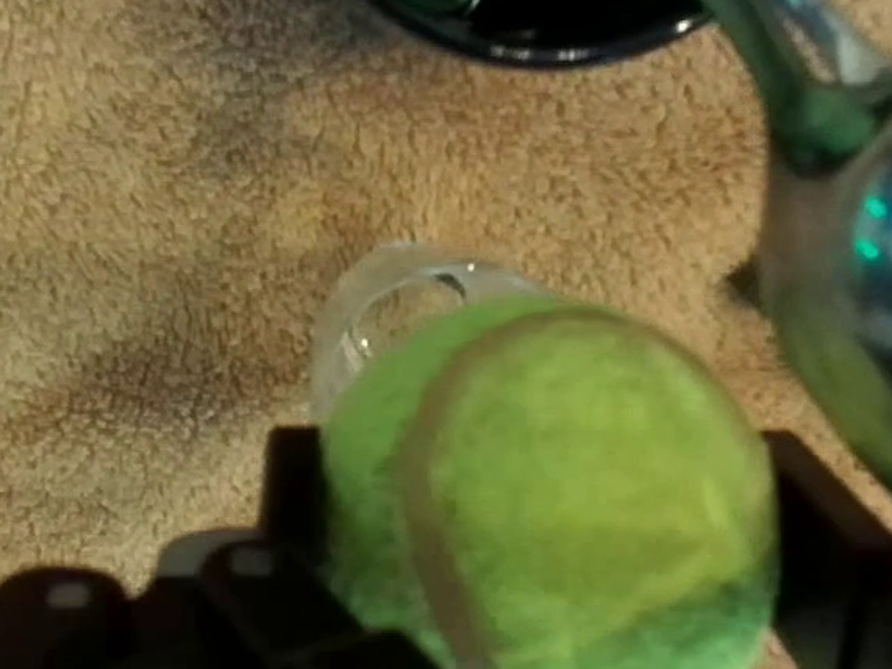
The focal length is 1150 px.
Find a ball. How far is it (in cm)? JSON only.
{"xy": [581, 554], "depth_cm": 13.3}
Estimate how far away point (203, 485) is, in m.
0.269
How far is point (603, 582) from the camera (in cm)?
13.3
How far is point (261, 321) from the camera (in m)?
0.259
